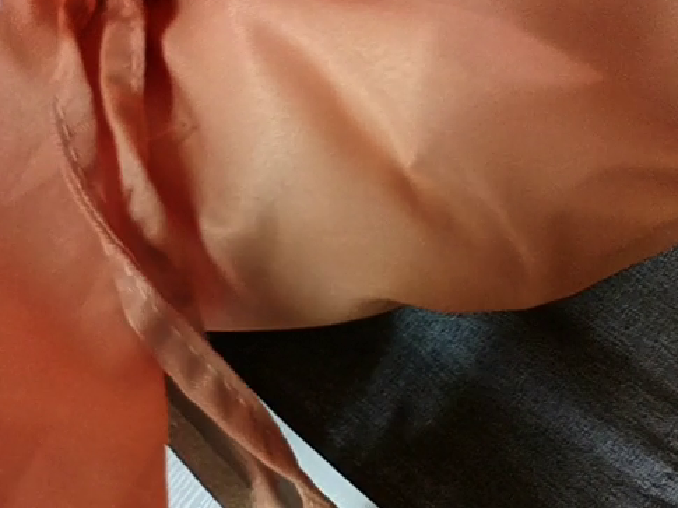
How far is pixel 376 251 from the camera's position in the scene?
7.2 cm

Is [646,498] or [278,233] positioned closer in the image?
[278,233]

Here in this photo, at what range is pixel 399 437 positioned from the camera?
0.14 metres

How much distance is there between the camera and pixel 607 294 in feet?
0.45

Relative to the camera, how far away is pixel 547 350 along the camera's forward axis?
0.443 ft

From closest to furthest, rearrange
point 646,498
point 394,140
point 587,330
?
1. point 394,140
2. point 646,498
3. point 587,330

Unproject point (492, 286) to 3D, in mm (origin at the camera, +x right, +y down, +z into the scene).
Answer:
(25, 5, 76)

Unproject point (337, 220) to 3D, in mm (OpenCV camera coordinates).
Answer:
(0, -5, 73)

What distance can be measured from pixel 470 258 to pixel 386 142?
0.070 feet

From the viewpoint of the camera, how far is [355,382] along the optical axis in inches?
5.84

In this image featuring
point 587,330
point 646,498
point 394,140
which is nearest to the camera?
point 394,140

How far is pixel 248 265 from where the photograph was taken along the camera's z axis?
7.9 cm

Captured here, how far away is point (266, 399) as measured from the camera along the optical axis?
15.5 centimetres

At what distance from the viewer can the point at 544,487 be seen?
11.9 centimetres

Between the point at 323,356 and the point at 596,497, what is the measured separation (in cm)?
9.7

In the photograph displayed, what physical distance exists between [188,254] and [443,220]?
42 millimetres

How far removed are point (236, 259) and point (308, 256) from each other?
0.01 meters

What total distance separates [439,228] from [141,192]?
0.05 m

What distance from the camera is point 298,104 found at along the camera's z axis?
0.07 metres

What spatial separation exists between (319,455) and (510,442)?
0.193 feet

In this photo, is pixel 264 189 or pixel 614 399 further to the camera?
pixel 614 399

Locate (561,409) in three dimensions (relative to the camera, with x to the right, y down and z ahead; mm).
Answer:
(66, 45, 127)

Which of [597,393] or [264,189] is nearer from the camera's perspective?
[264,189]
